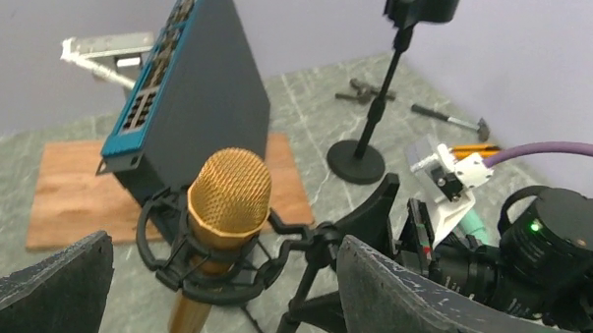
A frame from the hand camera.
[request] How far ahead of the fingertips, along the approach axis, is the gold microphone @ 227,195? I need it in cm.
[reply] About 6.1 cm.
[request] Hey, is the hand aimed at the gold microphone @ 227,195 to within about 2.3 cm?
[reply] nope
